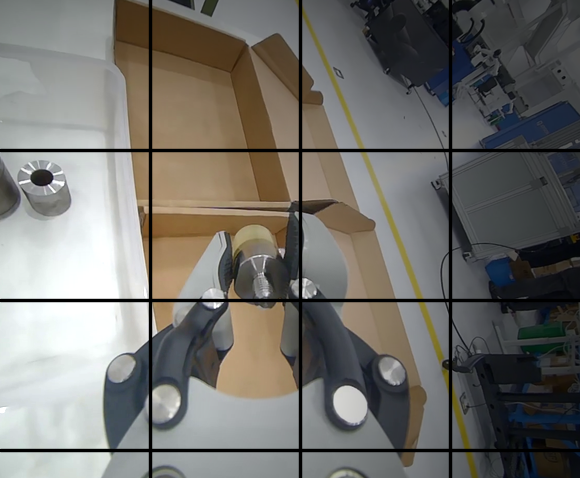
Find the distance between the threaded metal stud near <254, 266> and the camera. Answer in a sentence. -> The camera is separated from the threaded metal stud near <254, 266> by 4.3 in.
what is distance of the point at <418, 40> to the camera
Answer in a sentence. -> In this image, the depth of the point at <418, 40> is roughly 112.8 in.
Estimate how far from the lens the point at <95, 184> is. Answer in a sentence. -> The camera depth at the point at <95, 184> is 10.9 in.
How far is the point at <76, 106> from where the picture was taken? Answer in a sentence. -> The distance between the camera and the point at <76, 106> comes out to 10.1 in.
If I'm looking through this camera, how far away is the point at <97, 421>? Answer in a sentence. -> The distance between the camera and the point at <97, 421> comes out to 8.6 in.
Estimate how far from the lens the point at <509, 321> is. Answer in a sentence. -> The point at <509, 321> lies at roughly 118.7 in from the camera.
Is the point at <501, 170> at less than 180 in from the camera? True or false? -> True.
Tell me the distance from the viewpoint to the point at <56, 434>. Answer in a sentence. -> The range from the camera to the point at <56, 434> is 7.8 in.
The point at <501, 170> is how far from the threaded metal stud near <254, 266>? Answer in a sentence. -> The threaded metal stud near <254, 266> and the point at <501, 170> sit about 122.1 in from each other.
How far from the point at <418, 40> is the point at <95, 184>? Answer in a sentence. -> A straight line from the point at <95, 184> to the point at <418, 40> would be 152.4 in long.
